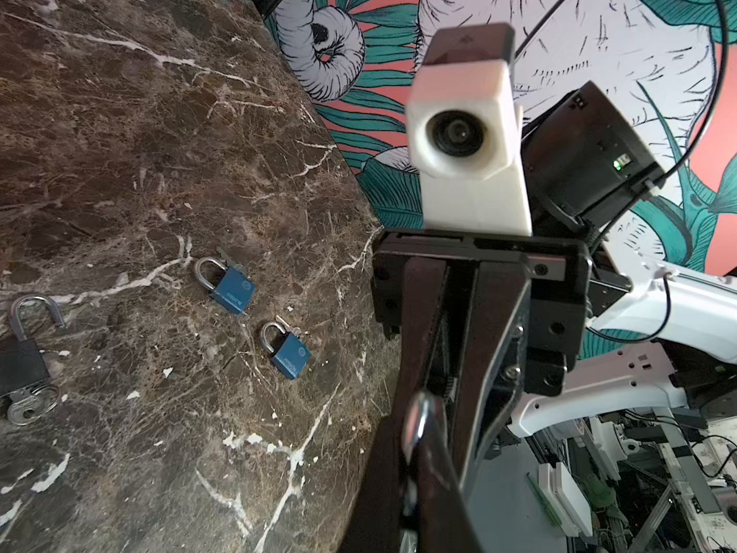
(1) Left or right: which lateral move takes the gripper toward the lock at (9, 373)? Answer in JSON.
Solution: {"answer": "left"}
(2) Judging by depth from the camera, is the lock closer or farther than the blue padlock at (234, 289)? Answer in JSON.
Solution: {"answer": "closer"}
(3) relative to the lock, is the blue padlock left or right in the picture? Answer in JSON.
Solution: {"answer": "right"}
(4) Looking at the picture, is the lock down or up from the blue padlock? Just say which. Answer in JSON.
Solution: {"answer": "down"}
